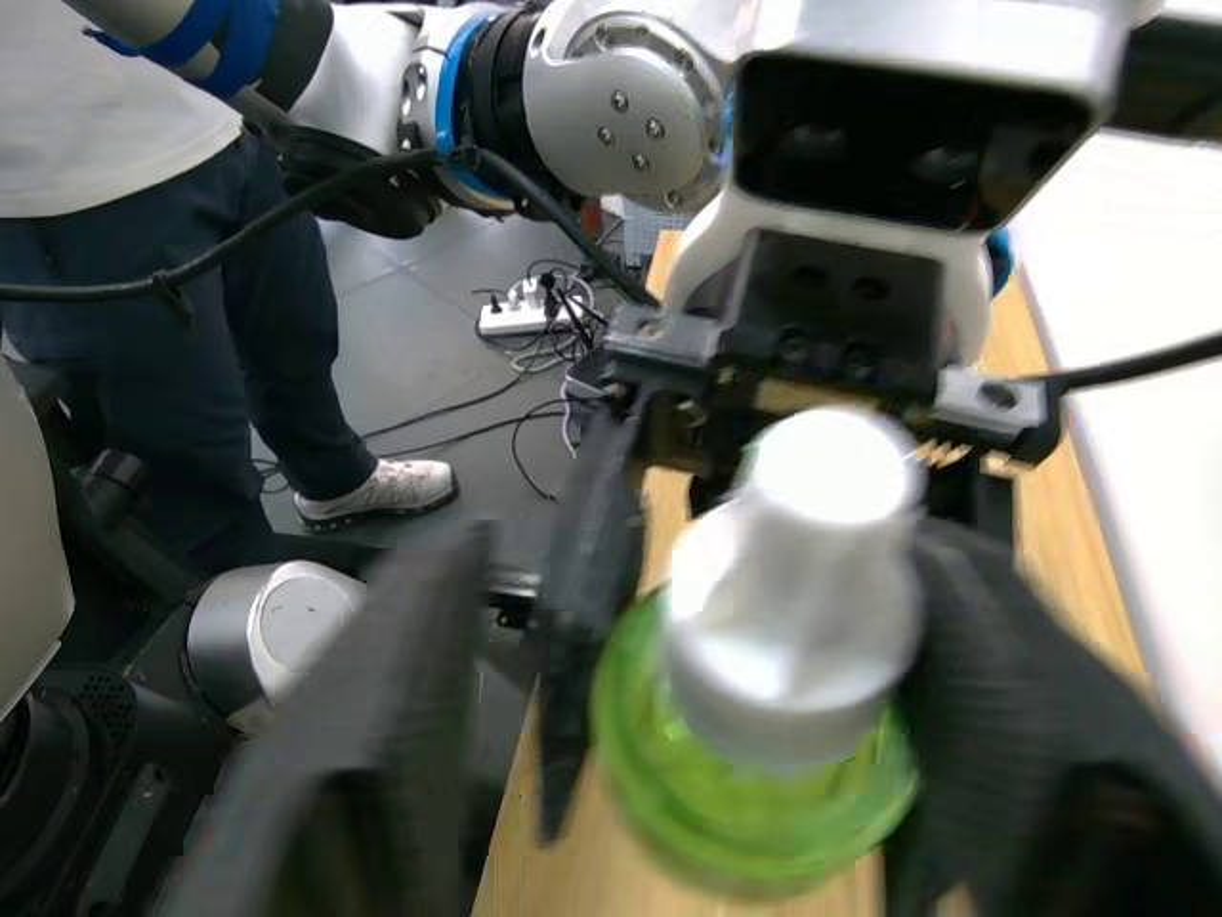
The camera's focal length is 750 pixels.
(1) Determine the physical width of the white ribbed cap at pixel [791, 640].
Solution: 2.6 centimetres
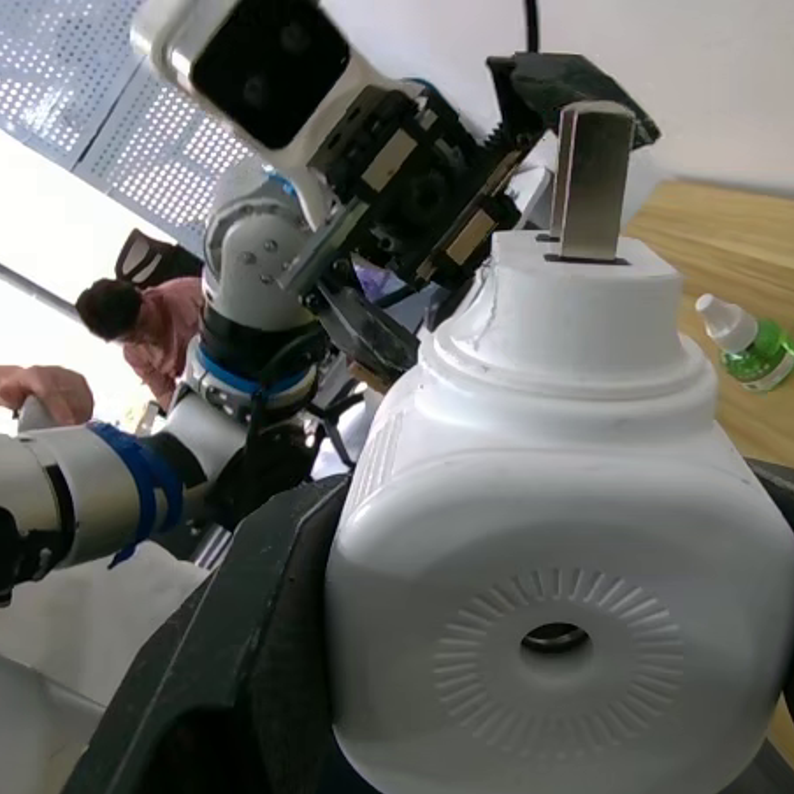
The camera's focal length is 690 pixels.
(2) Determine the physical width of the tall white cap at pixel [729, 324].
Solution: 2.6 centimetres
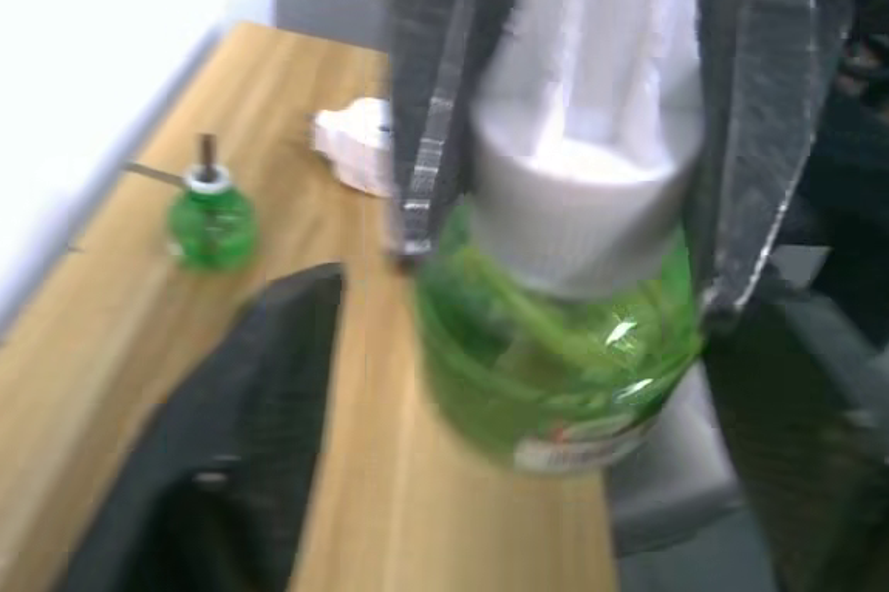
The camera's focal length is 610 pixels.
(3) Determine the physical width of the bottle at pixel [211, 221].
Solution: 3.7 centimetres
